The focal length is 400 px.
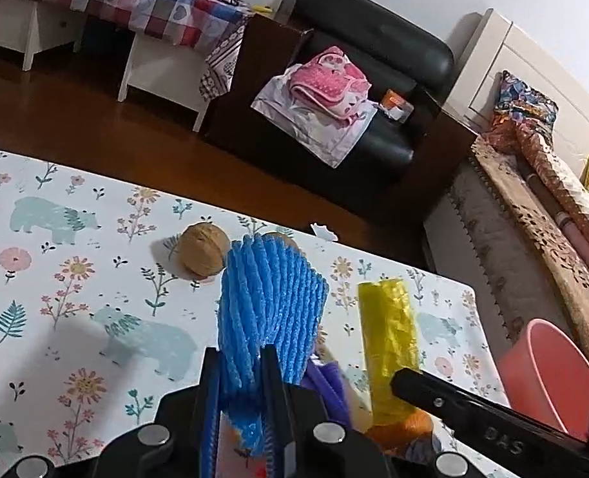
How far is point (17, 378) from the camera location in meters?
0.158

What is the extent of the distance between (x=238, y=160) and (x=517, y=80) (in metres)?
1.449

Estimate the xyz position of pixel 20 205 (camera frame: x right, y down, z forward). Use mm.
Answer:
(-196, -27, 236)

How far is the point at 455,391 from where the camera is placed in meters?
0.188

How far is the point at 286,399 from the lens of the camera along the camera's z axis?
3.57 inches

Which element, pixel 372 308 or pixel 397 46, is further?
pixel 397 46

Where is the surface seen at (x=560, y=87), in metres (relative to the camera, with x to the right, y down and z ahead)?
(1.461, -0.822, 1.680)

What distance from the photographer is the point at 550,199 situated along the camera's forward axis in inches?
48.43

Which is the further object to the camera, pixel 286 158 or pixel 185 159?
pixel 286 158

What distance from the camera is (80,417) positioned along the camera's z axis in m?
0.163

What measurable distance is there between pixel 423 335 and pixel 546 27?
2.204m

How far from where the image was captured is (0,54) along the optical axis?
55.33 inches

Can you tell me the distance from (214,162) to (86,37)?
111.8 centimetres

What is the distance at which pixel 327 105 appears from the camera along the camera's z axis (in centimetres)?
128.3

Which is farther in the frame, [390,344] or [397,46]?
[397,46]

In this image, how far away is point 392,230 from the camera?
158.2 cm

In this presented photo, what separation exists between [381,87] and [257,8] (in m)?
0.629
